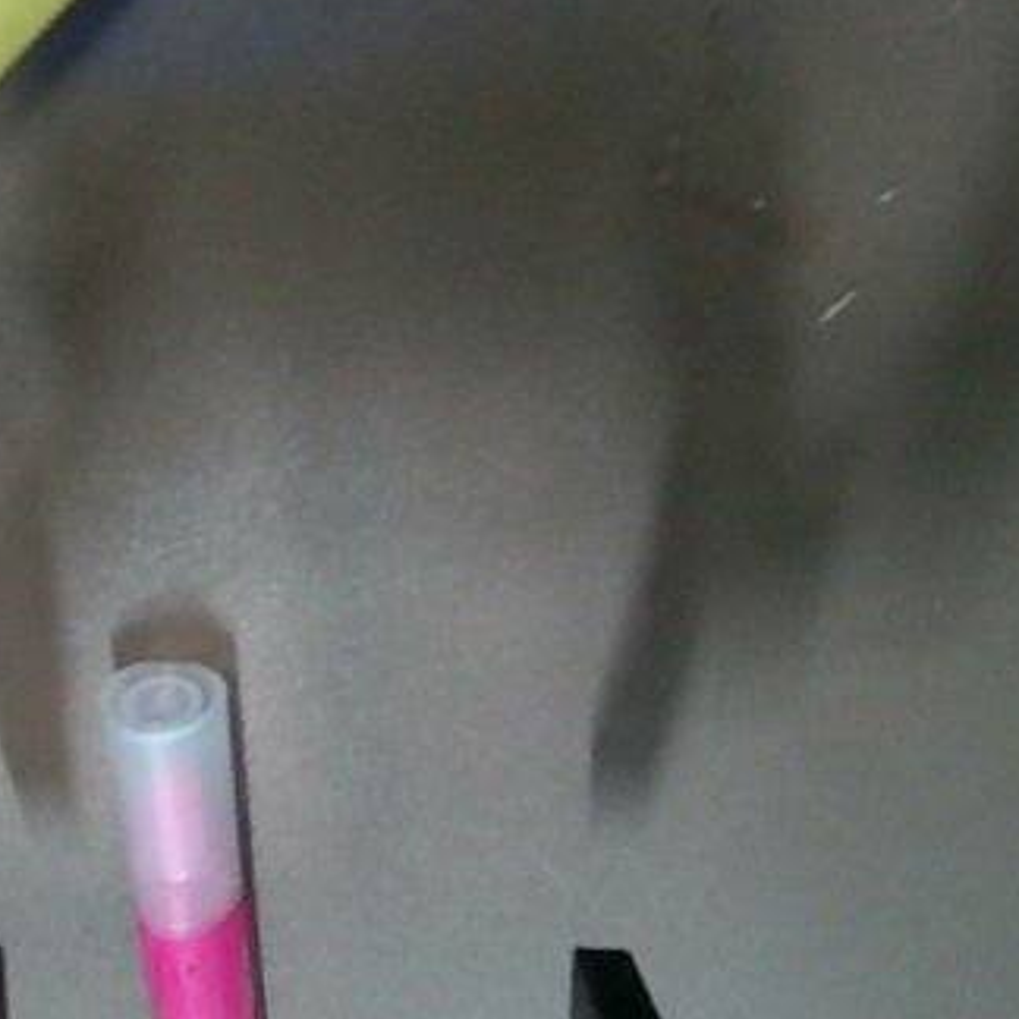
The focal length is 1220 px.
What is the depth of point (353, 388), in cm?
13.1
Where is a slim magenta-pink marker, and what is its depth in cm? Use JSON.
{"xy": [168, 709], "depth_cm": 14.6}
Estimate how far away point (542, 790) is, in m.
0.165
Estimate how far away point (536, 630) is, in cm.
15.0
